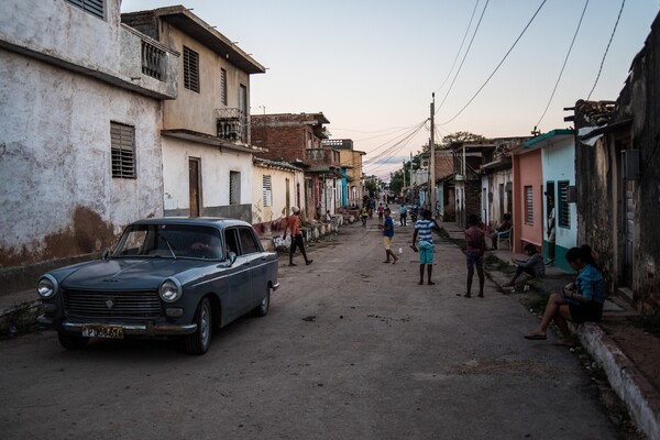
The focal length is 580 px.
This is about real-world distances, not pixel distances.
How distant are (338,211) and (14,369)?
4852 centimetres

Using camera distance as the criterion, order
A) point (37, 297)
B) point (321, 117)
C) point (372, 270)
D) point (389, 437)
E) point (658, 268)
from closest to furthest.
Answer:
point (389, 437)
point (658, 268)
point (37, 297)
point (372, 270)
point (321, 117)

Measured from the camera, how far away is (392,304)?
1057cm

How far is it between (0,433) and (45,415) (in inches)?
17.9

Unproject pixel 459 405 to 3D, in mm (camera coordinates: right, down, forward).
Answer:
(1154, 1655, 5152)

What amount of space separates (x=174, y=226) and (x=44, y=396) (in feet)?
10.3

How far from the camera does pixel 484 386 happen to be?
18.7 feet

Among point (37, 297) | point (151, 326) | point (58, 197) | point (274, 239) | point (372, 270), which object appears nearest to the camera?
point (151, 326)

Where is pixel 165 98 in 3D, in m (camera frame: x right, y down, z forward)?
(-4.54, -3.36, 15.93)

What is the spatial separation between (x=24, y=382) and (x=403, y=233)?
2841 cm

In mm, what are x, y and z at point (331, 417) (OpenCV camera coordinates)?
(14, 1657, 4844)

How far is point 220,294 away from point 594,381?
442cm

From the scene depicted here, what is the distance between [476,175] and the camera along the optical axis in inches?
1308

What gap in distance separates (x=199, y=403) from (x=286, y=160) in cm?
3727

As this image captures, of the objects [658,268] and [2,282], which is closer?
[658,268]

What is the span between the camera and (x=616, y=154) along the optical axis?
1001 cm

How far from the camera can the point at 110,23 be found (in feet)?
42.9

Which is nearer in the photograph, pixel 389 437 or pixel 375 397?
pixel 389 437

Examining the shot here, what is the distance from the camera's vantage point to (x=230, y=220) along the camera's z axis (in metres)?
8.86

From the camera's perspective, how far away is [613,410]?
5.00m

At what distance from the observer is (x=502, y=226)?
20719 mm

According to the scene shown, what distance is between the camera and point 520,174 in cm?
1978

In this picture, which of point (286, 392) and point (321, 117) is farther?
point (321, 117)
